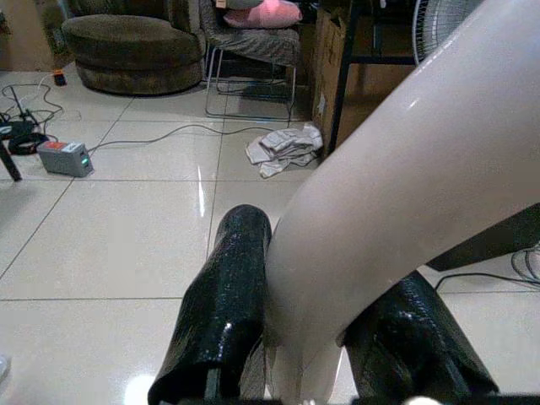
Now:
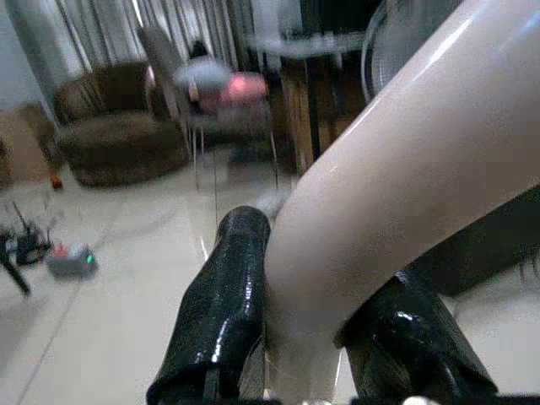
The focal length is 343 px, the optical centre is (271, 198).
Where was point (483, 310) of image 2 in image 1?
[469, 286]
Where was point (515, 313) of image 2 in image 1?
[498, 294]
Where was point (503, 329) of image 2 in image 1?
[483, 306]
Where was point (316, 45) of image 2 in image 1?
out of view
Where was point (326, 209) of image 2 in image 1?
moved
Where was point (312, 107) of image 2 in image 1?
[349, 43]
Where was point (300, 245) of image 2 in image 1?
moved
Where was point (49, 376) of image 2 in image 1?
[32, 262]
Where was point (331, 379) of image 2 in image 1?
on the gripper
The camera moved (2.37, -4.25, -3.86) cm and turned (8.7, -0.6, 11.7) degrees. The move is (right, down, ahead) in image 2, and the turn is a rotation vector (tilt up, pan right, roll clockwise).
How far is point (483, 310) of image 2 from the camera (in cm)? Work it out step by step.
Same point in image 1: (469, 286)
Lens distortion: small
With the camera's turn undone = (469, 286) rotated by (-8.7, 0.6, -11.7) degrees = (502, 299)
Parallax in x = 502 - 483 = 19 px
Pixels from centre = 502 - 271 = 231 px
Depth = (focal length × move right - pixels from centre × move ahead) / parallax = (343 × 2.37 - 231 × (-3.86)) / 19 = (812.91 - (-891.66)) / 19 = 1704.57 / 19 = 89.7 cm
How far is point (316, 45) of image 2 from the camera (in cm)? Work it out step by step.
Same point in image 1: out of view, so can't triangulate
Depth ≈ 95.5 cm
